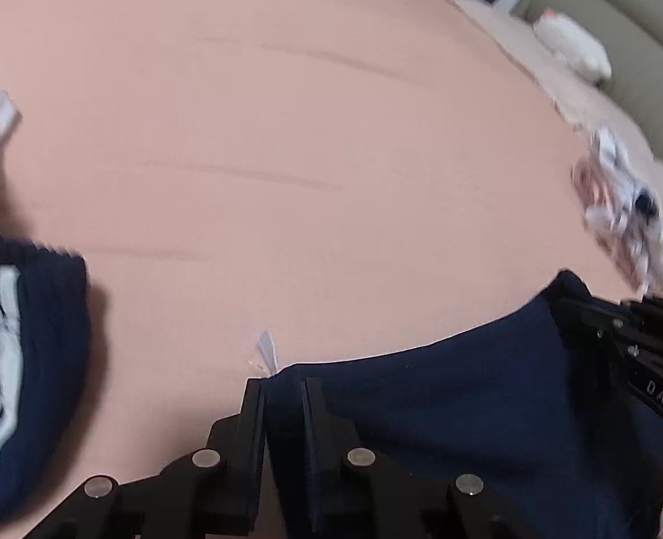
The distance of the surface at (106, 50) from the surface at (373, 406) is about 0.331 metres.
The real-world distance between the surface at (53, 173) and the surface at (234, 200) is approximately 0.107 metres.
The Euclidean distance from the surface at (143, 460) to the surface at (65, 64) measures 0.302 metres.
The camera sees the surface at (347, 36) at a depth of 0.333 metres.
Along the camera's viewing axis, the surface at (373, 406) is 0.136 metres out.
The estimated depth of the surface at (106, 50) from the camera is 0.214 metres.
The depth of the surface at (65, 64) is 0.192 metres.
